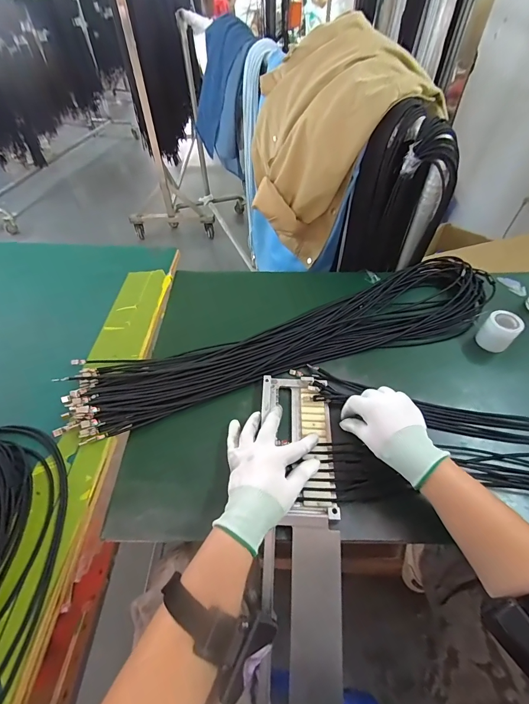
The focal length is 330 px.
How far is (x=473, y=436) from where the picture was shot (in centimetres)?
46.9

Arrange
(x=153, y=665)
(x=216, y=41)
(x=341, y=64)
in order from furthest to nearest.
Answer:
(x=216, y=41), (x=341, y=64), (x=153, y=665)

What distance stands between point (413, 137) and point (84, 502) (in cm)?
73.1

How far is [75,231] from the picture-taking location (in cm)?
233.8

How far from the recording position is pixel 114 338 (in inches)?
22.04

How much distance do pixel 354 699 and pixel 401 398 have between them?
78.8 centimetres

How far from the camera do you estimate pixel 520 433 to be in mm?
470

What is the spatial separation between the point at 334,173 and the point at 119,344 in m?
0.535

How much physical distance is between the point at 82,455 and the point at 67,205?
94.74 inches

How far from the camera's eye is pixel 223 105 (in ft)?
3.798

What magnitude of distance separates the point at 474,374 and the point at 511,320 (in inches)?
4.02

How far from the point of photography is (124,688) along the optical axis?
0.896 feet

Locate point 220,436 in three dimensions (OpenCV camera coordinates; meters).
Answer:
(-0.060, 0.117, 0.460)

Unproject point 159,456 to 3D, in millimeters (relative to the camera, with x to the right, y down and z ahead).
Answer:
(-140, 139, 442)

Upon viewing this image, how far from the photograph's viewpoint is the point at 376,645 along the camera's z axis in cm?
90.4

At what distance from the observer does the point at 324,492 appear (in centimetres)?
41.4

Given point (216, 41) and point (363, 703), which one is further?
point (216, 41)

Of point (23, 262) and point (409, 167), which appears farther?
point (23, 262)

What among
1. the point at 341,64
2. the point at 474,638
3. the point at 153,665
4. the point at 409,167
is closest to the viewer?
the point at 153,665

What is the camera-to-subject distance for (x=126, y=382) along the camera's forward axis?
0.495 metres

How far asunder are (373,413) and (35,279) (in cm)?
85.0

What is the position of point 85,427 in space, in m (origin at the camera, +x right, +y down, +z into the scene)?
(-0.239, 0.101, 0.445)

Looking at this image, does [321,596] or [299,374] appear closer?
[321,596]
